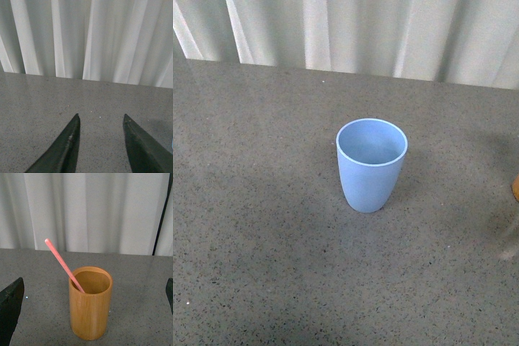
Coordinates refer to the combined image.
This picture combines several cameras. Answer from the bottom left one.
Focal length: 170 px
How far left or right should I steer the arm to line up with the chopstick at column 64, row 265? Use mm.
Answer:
Left by 31 millimeters
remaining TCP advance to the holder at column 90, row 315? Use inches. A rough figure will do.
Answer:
5 inches
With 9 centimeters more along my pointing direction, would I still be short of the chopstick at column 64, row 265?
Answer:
Yes
